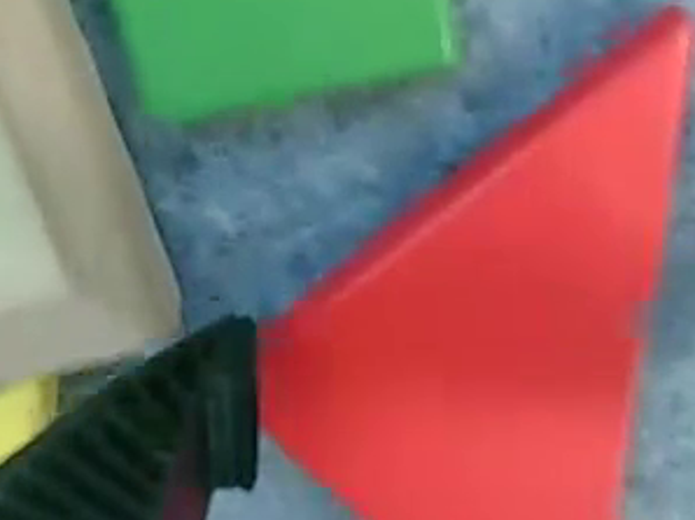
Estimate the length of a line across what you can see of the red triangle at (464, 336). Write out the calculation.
Actual size ≈ 3.9 cm
Edge pixels: (290, 310), (638, 363)
Size in the image = sqrt((638 - 290)^2 + (363 - 310)^2) = 352 px
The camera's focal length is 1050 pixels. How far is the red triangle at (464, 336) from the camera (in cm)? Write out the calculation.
Depth = focal length * actual size / size in the image = 1050 * 3.9 / 352 = 11.6 cm
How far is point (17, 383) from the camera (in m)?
0.128
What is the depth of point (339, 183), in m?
0.125
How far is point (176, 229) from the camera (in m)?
0.128
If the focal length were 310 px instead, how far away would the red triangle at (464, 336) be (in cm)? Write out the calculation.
Depth = focal length * actual size / size in the image = 310 * 3.9 / 352 = 3.4 cm
